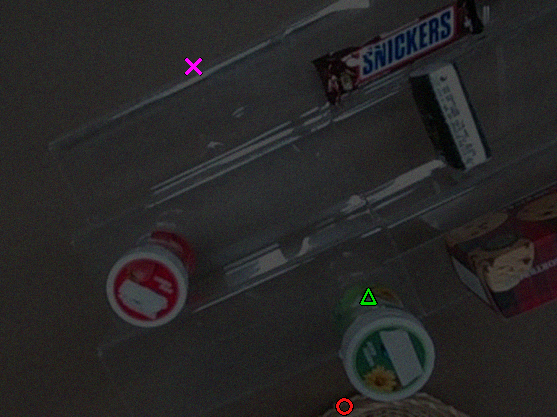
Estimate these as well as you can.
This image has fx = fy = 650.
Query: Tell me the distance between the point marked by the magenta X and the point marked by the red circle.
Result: About 33.6 cm
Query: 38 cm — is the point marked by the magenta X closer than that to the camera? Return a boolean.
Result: False
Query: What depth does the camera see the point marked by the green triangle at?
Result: About 40.6 cm
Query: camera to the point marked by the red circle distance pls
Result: About 59.1 cm
